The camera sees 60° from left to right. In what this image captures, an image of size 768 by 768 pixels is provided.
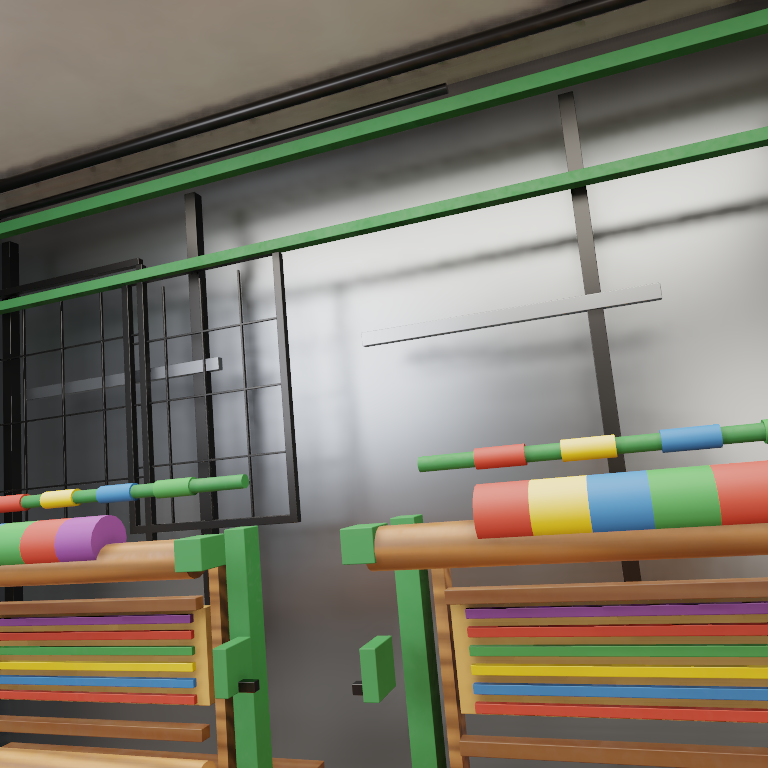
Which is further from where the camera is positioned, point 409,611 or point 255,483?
point 255,483

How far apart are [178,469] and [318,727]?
1.19 m

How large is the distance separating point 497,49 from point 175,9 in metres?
1.13

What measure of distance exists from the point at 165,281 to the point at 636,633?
252.0 cm

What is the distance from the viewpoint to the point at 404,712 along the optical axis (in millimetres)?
2429

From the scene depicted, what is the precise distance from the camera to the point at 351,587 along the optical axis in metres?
2.55

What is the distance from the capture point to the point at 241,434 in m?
2.78

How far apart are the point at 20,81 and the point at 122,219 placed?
813 millimetres

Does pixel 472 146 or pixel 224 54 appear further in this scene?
pixel 472 146

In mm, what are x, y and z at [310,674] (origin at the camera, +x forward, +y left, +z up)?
(2568, 286, -1131)

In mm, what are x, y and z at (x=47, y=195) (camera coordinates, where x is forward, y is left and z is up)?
(3253, 1660, 930)

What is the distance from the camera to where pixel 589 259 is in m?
2.13

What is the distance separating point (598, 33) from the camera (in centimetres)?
239.4

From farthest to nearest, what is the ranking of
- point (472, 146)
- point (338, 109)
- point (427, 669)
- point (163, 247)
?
point (163, 247) → point (338, 109) → point (472, 146) → point (427, 669)

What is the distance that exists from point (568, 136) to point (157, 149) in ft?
5.85

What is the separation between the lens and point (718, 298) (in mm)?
2215

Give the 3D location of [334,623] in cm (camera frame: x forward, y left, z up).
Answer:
(255.6, 19.2, -92.8)

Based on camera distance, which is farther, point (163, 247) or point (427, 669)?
point (163, 247)

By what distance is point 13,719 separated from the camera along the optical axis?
4.991 feet

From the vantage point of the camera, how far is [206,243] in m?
2.94

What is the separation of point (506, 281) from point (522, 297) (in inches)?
3.44

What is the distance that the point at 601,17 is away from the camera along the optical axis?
2309mm

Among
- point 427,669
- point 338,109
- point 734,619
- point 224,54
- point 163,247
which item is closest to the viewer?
point 734,619
